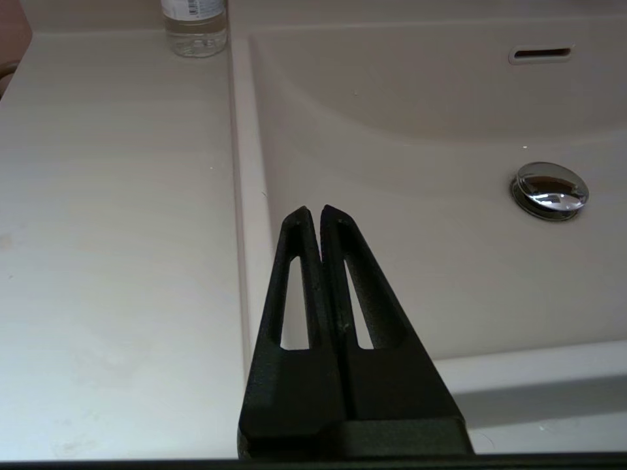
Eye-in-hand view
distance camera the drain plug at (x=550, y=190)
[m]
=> It's roughly 0.416 metres from the lens.
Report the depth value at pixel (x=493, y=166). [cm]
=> It's roughly 44.6 centimetres from the lens.
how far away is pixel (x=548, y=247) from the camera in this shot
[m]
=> 0.376 metres, roughly.
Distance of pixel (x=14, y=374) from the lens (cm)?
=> 24.3 centimetres.
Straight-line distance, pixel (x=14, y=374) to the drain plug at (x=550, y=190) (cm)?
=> roughly 45.7 centimetres
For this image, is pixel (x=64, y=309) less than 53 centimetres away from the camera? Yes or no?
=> yes
